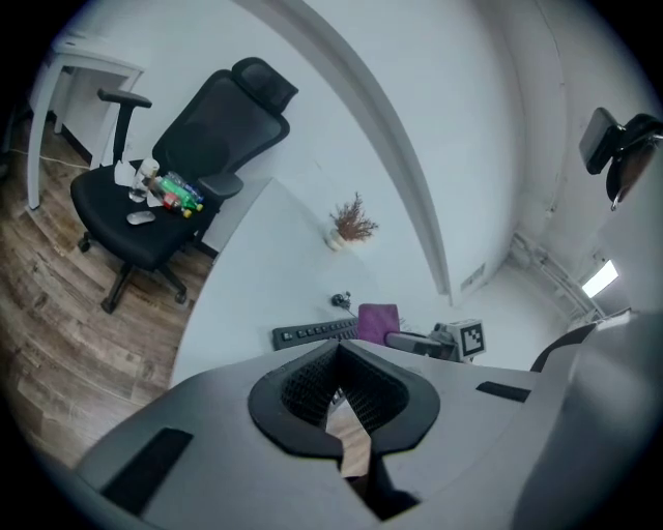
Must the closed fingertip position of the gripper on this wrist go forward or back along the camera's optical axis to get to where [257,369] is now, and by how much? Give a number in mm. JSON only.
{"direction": "back", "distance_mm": 45}

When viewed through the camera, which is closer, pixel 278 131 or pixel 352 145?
pixel 278 131

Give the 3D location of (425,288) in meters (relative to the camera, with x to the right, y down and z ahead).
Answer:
(1.262, 0.329, 2.023)

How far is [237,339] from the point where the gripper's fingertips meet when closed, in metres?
0.124

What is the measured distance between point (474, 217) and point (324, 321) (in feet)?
5.887

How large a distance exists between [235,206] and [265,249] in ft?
2.528

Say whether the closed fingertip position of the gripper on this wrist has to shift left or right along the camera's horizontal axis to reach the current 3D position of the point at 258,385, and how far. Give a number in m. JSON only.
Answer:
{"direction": "left", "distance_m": 0.041}

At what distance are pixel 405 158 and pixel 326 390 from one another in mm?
1215

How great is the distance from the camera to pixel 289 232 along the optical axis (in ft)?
1.547

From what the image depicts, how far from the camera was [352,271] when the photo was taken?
2.671 ft

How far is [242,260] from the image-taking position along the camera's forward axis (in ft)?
0.759

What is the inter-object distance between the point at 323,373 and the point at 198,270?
1161mm

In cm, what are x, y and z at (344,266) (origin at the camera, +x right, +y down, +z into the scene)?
(4.2, 0.7, 75.3)

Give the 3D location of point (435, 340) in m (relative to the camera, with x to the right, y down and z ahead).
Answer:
(0.195, 0.147, 0.258)

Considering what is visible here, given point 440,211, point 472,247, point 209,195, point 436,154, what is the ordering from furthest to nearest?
point 472,247
point 440,211
point 436,154
point 209,195

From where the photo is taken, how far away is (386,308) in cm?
30.3

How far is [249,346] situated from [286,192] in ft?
2.736

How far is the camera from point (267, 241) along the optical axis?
0.332 metres

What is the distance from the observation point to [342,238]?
0.755 meters

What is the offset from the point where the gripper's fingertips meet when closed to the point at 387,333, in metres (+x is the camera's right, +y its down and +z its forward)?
(0.093, 0.080, 0.170)

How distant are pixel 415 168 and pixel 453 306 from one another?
9.632 ft

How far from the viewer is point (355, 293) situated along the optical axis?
2.007ft

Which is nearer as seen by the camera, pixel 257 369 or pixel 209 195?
pixel 257 369

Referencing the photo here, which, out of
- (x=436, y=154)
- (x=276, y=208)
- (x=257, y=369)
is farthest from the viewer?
(x=436, y=154)

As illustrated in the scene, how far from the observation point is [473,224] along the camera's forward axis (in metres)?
1.286

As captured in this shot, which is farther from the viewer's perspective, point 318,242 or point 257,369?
point 318,242

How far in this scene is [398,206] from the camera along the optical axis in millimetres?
1124
